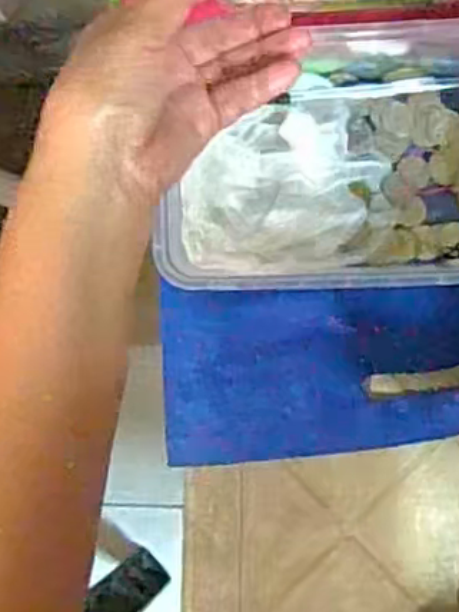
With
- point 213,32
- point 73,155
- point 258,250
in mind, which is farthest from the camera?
point 258,250

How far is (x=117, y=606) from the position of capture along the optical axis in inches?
48.62

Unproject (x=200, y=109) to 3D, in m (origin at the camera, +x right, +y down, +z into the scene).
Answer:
(-0.014, -0.094, 0.414)

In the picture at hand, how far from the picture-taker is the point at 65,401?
361mm

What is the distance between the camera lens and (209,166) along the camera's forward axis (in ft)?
1.835

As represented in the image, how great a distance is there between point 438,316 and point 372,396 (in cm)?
7.0

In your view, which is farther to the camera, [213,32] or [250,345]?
[250,345]

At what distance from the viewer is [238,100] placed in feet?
1.365

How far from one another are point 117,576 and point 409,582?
0.735 metres

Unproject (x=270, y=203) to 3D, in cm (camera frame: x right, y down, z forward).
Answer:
(2.7, -6.6, 56.3)

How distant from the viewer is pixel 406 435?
0.591 meters

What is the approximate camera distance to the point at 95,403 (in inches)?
14.66

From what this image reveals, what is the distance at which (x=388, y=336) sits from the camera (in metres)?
0.586

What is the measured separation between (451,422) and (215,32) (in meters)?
0.307

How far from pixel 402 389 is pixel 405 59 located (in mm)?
219

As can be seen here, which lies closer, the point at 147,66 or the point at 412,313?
the point at 147,66

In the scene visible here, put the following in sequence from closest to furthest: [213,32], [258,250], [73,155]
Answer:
[73,155] → [213,32] → [258,250]

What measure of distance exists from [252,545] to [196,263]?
19.2 cm

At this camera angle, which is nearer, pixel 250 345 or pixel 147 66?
pixel 147 66

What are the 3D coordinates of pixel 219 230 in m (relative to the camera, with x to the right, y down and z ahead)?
(-0.006, -0.048, 0.553)

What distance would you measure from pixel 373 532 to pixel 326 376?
0.103 m

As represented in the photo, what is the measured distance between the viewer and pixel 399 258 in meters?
0.572

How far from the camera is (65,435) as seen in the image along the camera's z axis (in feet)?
1.189
